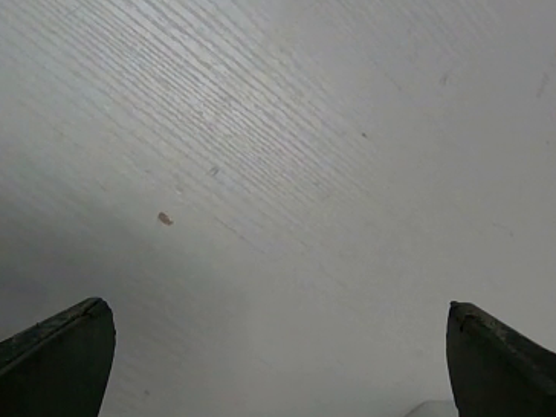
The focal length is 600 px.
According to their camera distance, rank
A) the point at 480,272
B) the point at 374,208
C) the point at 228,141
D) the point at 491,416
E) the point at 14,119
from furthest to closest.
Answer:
the point at 480,272 > the point at 374,208 > the point at 228,141 > the point at 14,119 > the point at 491,416

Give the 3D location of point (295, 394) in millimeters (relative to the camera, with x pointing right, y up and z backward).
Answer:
(9, -94, -295)

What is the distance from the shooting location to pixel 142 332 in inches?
10.32

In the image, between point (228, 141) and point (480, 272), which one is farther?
point (480, 272)

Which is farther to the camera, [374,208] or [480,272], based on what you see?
[480,272]

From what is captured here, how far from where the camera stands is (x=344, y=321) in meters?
0.299

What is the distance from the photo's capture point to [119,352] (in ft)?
0.852

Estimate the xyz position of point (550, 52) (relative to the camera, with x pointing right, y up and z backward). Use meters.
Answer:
(0.145, 0.083, -0.318)

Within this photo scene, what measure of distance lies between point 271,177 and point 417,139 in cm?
7.9

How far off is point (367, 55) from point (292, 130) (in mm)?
50

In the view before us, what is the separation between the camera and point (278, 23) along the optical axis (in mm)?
262

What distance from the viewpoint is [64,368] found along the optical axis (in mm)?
119

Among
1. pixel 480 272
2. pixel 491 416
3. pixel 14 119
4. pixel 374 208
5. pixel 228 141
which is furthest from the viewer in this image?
pixel 480 272

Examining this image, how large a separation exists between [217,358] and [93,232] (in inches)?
3.21

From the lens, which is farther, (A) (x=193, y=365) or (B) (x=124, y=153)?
(A) (x=193, y=365)

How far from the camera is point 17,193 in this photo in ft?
0.772

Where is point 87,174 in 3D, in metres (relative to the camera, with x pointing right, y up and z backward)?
(-0.076, 0.013, -0.244)

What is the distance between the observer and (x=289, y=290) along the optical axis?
0.935 ft

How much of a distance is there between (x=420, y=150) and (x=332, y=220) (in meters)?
0.058

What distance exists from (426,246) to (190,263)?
12.4cm

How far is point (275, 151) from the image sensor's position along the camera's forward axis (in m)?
0.271

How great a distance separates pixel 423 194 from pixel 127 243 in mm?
147

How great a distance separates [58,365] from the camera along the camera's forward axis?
0.116 metres
